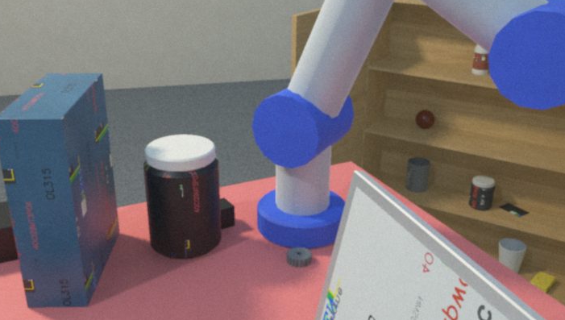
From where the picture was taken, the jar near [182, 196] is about 697 millimeters away.
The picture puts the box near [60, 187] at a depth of 596 millimeters.
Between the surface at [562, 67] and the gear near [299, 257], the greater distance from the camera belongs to the gear near [299, 257].
